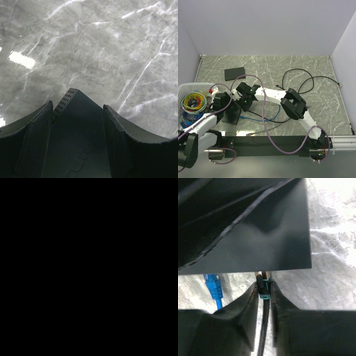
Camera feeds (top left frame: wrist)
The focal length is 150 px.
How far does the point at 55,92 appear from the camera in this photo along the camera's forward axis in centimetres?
16.3

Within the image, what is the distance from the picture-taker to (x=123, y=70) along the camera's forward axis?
20.3cm

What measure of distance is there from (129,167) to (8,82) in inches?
5.15

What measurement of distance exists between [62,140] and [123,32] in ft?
0.522

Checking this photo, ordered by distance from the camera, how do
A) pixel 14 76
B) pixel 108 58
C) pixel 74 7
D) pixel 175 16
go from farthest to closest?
1. pixel 175 16
2. pixel 108 58
3. pixel 74 7
4. pixel 14 76

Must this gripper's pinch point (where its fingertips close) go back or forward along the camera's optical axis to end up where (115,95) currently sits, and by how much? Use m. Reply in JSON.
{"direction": "forward", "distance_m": 0.050}

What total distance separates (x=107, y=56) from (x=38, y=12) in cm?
9.6

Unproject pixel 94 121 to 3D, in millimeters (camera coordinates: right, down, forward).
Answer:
(6, 36, 163)

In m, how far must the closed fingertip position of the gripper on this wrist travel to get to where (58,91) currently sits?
0.033

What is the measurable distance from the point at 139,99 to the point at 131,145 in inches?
6.43

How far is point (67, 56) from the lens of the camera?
167 millimetres

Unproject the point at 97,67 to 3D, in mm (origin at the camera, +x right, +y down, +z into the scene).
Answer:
(11, -27, 185)

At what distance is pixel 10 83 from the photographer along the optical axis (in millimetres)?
142

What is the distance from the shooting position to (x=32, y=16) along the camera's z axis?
0.148m

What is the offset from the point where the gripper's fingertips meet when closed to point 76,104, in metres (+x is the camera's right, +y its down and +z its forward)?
(-0.003, -0.002, 0.004)

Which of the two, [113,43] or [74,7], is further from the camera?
[113,43]

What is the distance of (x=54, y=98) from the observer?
16.3 centimetres

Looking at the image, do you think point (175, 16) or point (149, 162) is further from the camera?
point (175, 16)

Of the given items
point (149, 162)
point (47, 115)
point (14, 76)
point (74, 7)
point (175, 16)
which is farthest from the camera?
point (175, 16)

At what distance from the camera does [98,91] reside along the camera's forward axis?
18.6 cm

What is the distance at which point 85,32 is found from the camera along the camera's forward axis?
0.175 meters

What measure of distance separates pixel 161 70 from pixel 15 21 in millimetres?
214

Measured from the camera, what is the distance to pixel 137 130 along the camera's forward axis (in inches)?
3.24

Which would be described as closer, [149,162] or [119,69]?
[149,162]

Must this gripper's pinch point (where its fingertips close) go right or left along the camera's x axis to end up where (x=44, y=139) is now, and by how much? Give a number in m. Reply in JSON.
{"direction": "left", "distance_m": 0.025}

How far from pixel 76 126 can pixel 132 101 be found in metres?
0.098

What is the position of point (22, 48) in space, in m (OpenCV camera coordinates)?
(-0.068, -0.041, 0.146)
